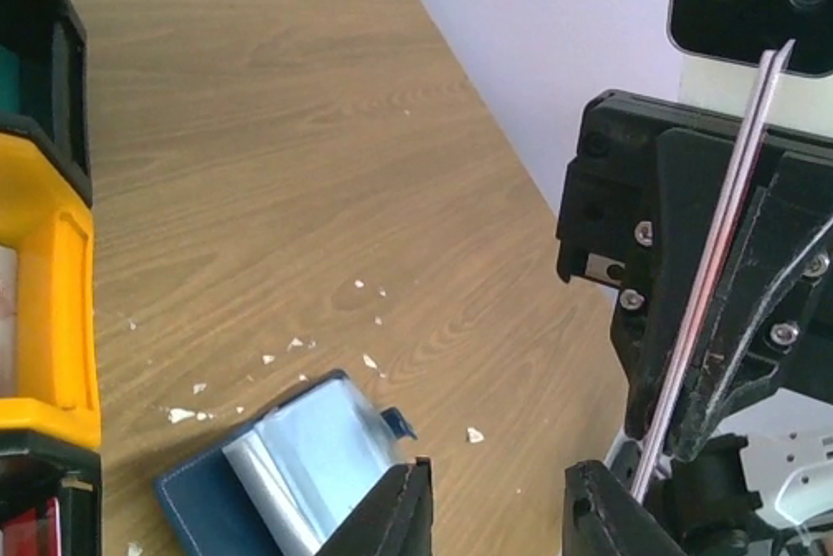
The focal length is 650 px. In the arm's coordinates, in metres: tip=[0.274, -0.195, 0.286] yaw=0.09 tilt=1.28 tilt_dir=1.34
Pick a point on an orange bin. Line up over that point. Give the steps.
Orange bin: at (22, 207)
Where the gripper would land: below the image
Gap right in the image ≈ -0.068 m
Gap up in the image ≈ 0.174 m
Image right, in the arm's axes = (cos(yaw), sin(yaw)) = (cos(0.09), sin(0.09)) = (0.996, 0.090)
Image up, in the arm's axes = (-sin(yaw), cos(yaw)) = (-0.090, 0.996)
Move = gap right × image right + gap up × image up = -0.068 × (0.996, 0.090) + 0.174 × (-0.090, 0.996) = (-0.083, 0.167) m
Target = tip + move = (0.274, -0.195) + (-0.083, 0.167) = (0.191, -0.028) m
Distance to move = √((-0.083)² + 0.167²) = 0.186 m
Lined up to begin with (within 0.02 m)? 0.186 ≥ 0.02, so no
